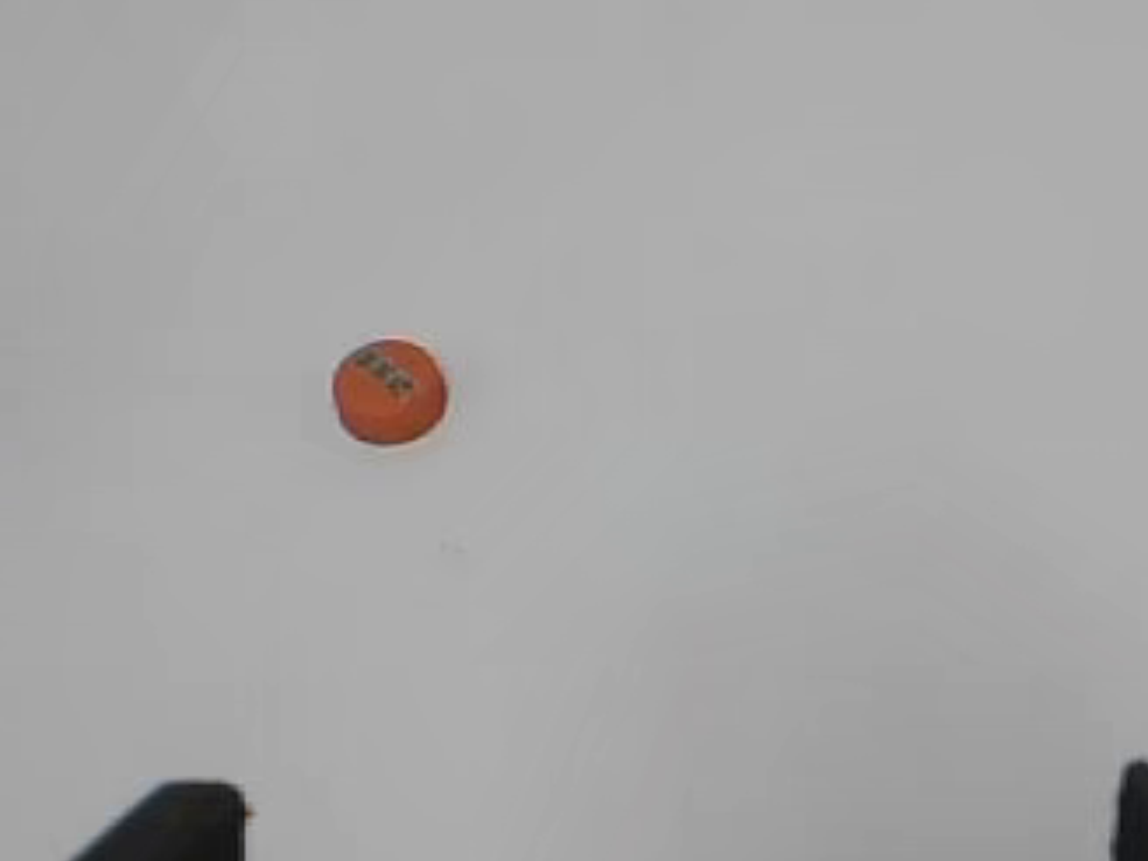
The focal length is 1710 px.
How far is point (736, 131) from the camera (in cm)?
53.7
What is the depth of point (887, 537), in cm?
43.9
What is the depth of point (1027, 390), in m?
0.466
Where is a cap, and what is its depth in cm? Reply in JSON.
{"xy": [390, 397], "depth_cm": 46.2}
